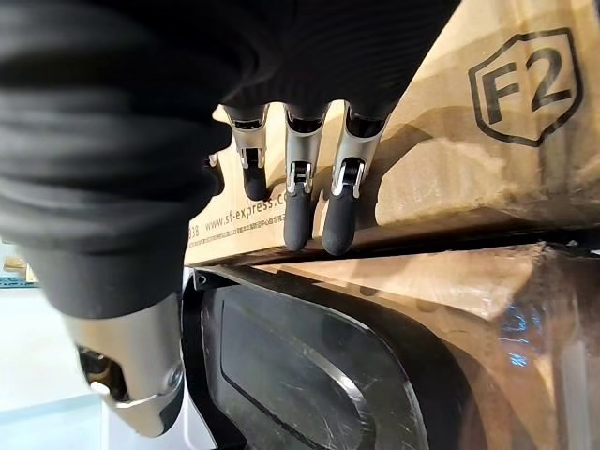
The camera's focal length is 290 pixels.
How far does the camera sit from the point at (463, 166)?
approximately 111 mm
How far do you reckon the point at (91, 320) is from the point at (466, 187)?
approximately 124 mm
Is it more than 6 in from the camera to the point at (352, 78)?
no
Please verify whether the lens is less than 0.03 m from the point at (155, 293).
no
